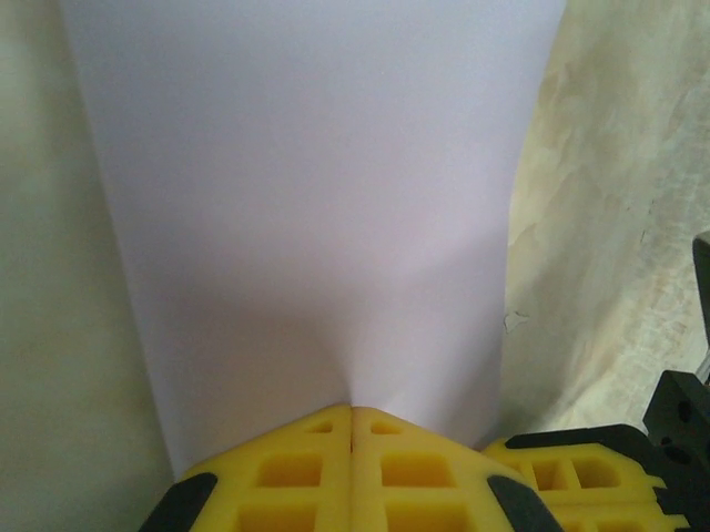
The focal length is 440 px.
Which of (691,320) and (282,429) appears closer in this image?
(282,429)

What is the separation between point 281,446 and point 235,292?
0.027 m

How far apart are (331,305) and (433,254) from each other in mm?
30

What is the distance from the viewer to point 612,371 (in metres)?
0.230

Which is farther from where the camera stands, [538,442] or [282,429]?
[538,442]

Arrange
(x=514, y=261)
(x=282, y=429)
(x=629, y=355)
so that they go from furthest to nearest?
1. (x=629, y=355)
2. (x=514, y=261)
3. (x=282, y=429)

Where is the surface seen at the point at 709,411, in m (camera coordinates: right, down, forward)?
(0.105, 0.041, 0.126)

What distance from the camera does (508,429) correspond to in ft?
0.512

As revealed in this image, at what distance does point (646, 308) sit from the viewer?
24.2 cm

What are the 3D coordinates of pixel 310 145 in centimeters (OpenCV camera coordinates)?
(-0.6, -2.0, 7.1)

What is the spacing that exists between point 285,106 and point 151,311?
0.117 feet

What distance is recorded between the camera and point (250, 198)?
6.6 cm

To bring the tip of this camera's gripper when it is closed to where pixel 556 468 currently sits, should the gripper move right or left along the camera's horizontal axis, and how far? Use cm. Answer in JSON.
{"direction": "right", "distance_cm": 5.9}

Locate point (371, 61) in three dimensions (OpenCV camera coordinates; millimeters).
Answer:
(4, -35, 74)

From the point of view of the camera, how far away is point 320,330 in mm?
83

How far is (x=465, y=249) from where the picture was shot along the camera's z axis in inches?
4.23

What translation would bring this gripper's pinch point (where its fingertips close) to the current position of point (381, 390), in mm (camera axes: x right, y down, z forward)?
(7, -7, 6)

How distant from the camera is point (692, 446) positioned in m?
0.125

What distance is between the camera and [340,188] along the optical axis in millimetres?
77

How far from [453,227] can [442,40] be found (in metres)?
0.040

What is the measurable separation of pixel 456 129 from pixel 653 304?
22.6cm

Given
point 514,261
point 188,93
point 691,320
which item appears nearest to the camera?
point 188,93

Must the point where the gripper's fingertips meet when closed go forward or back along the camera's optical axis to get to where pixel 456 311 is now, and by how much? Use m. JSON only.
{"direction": "forward", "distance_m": 0.019}

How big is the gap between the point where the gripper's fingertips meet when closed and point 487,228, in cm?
6.0

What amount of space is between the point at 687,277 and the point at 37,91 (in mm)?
363

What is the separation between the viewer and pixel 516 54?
0.101 metres
